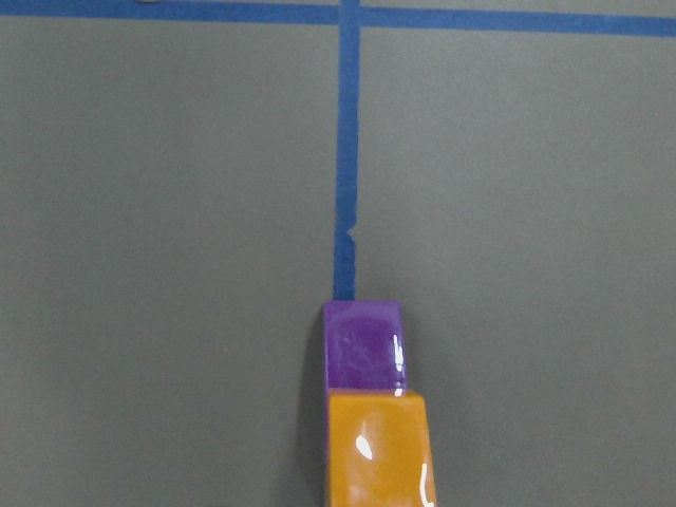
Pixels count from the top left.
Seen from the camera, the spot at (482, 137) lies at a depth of 226 millimetres.
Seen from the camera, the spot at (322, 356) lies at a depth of 213 millimetres.
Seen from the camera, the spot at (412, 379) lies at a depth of 213 millimetres.
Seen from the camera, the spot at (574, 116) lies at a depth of 229 millimetres.
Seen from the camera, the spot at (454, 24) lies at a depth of 232 millimetres.
